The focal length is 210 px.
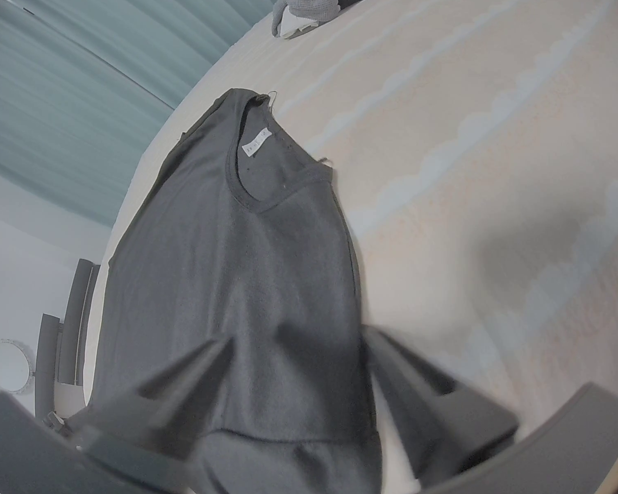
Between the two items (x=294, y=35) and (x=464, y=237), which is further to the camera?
(x=294, y=35)

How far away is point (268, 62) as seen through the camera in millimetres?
277

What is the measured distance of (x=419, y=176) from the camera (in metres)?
0.10

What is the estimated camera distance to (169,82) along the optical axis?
97.2 cm

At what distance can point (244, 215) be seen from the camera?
0.16 meters

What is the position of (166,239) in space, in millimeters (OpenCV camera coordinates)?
(-185, -6, 240)

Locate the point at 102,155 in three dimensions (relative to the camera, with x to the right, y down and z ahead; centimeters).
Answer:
(-170.1, -72.3, 116.5)

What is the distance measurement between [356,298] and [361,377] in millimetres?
36

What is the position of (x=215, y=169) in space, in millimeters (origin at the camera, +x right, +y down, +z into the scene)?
(-108, -89, 221)

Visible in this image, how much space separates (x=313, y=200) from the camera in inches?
4.91

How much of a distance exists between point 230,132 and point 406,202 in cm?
24.1

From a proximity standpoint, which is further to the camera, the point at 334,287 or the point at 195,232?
the point at 195,232

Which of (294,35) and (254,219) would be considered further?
(294,35)

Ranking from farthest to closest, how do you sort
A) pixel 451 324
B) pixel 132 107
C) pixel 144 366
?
pixel 132 107
pixel 144 366
pixel 451 324

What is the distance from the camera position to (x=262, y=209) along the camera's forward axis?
0.491 ft

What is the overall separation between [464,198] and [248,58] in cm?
56.6

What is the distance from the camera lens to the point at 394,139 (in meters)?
0.11

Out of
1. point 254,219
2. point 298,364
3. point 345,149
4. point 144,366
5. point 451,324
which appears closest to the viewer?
point 451,324

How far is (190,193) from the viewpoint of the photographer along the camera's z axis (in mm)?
240

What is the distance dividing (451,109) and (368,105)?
0.06 metres

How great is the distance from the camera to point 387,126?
116 mm

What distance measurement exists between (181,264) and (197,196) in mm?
85

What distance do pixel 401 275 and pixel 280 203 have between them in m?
0.09
